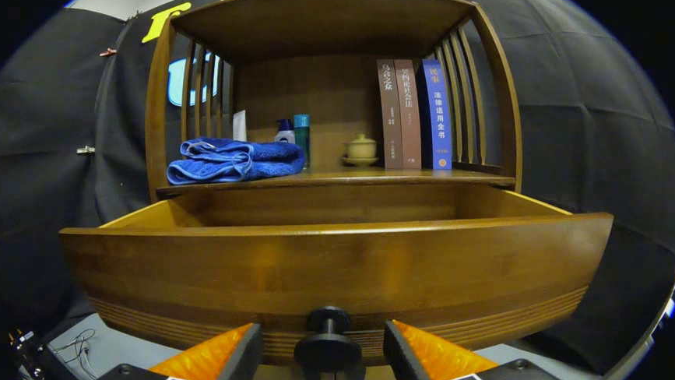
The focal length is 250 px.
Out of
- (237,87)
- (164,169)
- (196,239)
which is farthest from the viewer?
(237,87)

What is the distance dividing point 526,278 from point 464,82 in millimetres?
436

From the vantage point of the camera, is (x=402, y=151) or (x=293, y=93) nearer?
(x=402, y=151)

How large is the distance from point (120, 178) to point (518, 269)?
143.4cm

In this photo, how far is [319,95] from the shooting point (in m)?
0.629

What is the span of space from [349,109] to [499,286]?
586 millimetres

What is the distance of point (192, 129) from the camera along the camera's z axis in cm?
45.4

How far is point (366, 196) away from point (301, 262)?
1.001 ft

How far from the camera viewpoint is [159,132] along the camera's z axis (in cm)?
32.0

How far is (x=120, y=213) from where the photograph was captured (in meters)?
0.940

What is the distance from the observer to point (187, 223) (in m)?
0.354

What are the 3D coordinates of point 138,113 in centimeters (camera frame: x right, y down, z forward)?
(-92.9, -46.8, 89.0)

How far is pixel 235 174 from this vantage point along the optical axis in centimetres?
32.3

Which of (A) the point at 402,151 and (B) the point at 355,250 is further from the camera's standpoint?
(A) the point at 402,151

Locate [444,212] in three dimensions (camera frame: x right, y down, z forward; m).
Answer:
(0.202, 0.043, 0.449)

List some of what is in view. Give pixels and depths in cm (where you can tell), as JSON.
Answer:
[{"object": "pulled-out drawer", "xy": [335, 266], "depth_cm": 14.6}, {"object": "wooden cabinet", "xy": [335, 88], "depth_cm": 62.7}, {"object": "folded blue towel", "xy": [234, 160]}, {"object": "dark round knob", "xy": [328, 345]}, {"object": "little lidded pot", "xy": [360, 149], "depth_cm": 55.6}]

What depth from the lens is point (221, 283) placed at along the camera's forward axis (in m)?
0.147

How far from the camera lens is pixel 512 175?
0.306 meters
